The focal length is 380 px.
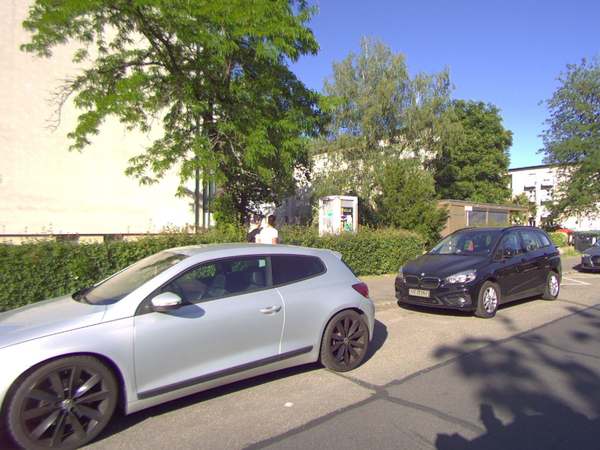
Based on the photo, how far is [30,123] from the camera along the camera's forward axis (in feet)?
49.7

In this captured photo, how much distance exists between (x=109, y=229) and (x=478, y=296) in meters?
15.1

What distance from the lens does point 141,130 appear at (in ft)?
48.2

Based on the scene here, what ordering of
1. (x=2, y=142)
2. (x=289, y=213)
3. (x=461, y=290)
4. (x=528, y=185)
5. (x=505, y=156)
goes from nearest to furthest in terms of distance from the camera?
(x=461, y=290)
(x=2, y=142)
(x=505, y=156)
(x=289, y=213)
(x=528, y=185)

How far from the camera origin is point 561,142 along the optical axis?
3586cm

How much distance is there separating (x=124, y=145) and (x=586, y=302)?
1714 centimetres

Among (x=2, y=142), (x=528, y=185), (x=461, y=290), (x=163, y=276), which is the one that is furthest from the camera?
(x=528, y=185)

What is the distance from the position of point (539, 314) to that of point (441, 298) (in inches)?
73.0

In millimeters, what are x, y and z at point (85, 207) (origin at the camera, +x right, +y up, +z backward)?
(-8765, 672, -16223)

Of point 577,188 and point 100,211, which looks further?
point 577,188

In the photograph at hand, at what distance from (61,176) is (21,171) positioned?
1.27 meters

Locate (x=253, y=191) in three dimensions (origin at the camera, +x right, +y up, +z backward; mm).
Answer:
(-5672, 3957, -47632)

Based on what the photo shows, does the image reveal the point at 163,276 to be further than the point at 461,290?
No

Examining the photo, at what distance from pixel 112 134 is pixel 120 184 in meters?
2.03

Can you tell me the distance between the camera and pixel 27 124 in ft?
49.5

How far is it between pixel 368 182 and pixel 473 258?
2183cm

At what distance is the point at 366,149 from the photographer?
30888 mm

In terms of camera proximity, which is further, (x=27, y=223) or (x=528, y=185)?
(x=528, y=185)

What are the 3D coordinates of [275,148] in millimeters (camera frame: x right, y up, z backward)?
(-799, 2486, -13083)

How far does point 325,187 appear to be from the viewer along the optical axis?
28.2 m

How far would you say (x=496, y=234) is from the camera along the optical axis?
774 cm

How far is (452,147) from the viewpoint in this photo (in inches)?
1362

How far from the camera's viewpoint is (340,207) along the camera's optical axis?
13.6 m
